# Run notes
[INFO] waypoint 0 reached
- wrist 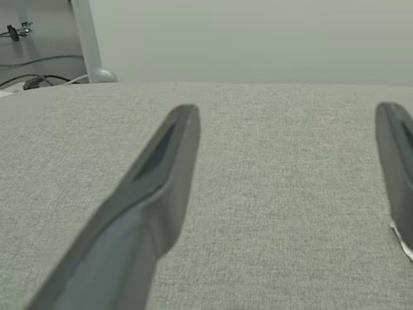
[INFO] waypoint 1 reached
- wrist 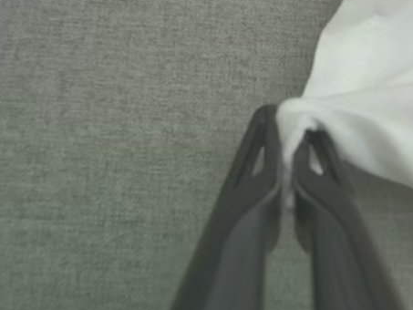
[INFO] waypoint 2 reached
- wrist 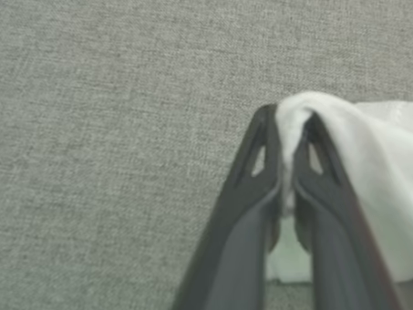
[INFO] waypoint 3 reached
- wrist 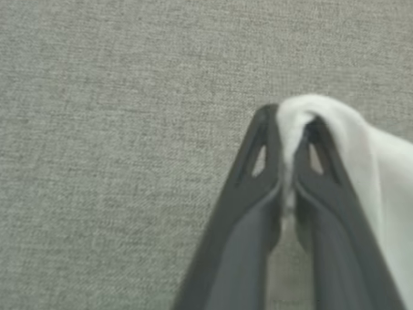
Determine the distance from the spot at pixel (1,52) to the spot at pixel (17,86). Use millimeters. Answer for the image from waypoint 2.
Estimated: 17 millimeters.

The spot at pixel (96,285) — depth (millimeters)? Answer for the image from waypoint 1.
Maybe 122 millimeters.

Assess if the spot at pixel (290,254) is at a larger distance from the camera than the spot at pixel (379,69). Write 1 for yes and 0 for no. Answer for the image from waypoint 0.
0

